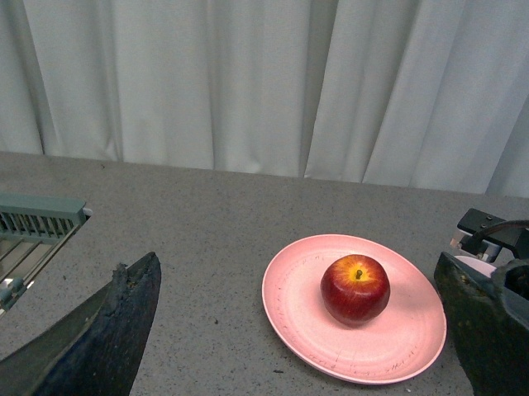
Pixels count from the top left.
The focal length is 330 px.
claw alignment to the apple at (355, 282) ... Right 3.8 inches, down 7.9 inches
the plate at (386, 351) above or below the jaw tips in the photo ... Below
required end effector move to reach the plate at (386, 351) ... Right 5.2 inches, down 10.8 inches, forward 6.5 inches
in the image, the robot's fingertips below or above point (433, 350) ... Above
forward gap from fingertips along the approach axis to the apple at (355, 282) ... 8.0 inches
